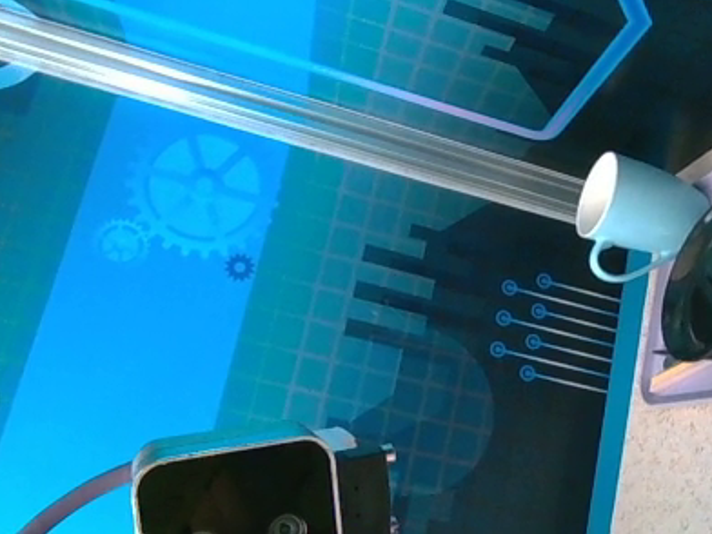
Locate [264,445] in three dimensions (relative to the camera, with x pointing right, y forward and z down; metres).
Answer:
(-0.019, 0.150, 0.038)

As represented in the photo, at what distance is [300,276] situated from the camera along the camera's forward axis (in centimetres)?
78.5

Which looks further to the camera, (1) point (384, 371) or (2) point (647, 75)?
(1) point (384, 371)

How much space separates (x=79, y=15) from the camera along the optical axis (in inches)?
30.46

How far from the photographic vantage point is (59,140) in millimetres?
794

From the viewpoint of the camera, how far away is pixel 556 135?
740 mm

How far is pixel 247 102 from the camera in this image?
0.806 meters

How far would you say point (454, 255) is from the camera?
0.809 metres

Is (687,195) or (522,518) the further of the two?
(522,518)

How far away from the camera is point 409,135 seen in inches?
31.83

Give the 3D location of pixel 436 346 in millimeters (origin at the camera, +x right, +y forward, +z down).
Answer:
(90, 779, 88)

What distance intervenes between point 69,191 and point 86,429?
248 mm

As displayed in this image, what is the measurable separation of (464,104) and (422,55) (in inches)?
3.22

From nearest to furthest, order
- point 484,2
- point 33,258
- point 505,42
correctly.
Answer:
point 484,2 → point 505,42 → point 33,258

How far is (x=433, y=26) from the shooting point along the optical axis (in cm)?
63.4

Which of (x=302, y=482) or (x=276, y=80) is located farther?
(x=276, y=80)

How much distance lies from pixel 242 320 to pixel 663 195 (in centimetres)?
43.9

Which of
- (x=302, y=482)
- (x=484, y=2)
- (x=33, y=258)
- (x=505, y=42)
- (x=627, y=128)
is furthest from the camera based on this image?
(x=33, y=258)

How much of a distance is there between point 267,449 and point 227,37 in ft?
2.143

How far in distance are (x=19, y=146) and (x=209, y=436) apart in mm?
721

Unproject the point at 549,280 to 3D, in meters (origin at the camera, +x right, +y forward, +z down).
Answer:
(0.226, 0.813, 0.016)

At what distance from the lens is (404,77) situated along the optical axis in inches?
28.36

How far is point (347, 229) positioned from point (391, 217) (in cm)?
5.2
